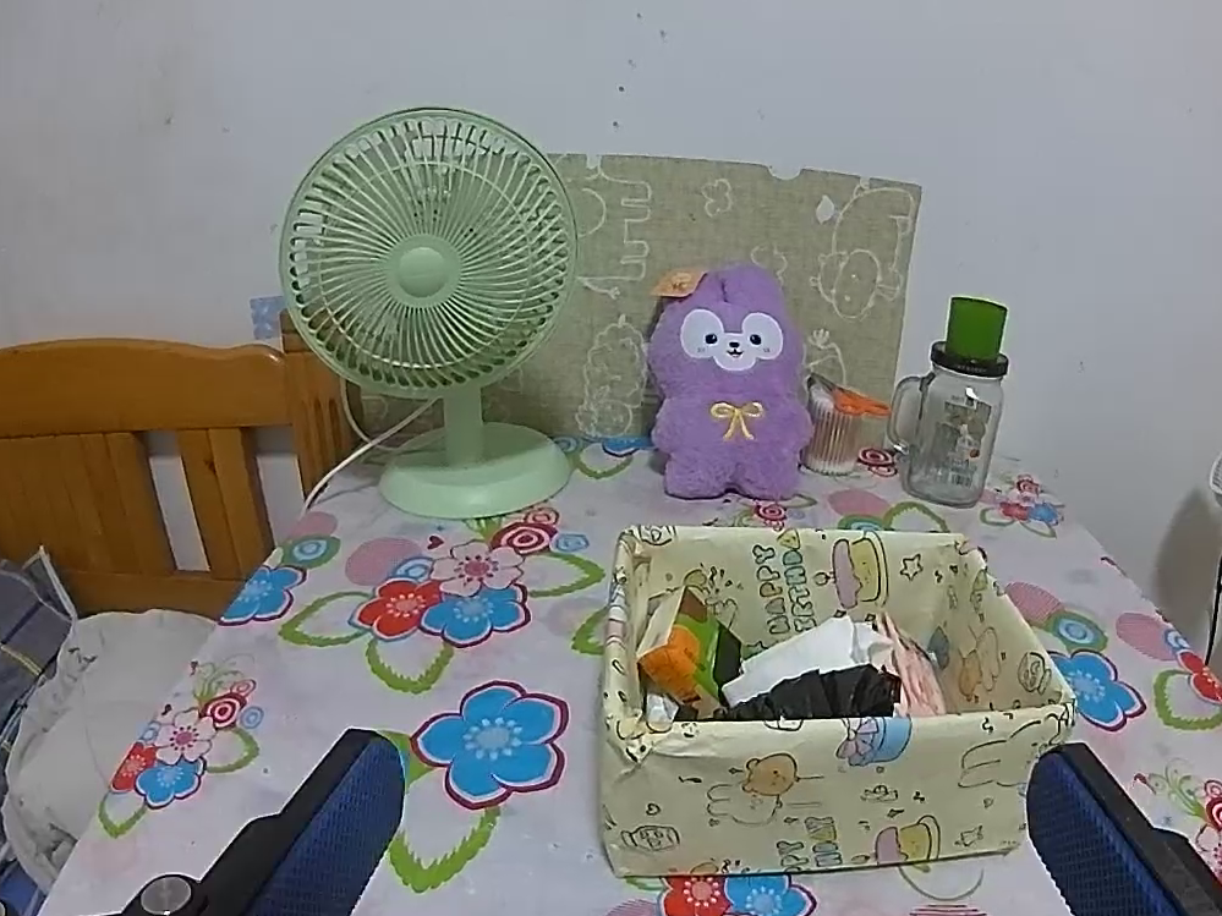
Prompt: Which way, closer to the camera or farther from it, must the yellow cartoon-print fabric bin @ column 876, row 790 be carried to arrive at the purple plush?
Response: Farther.

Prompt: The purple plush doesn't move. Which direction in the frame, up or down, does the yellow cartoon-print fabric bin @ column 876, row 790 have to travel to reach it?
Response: Up.

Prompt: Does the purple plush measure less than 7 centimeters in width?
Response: No.

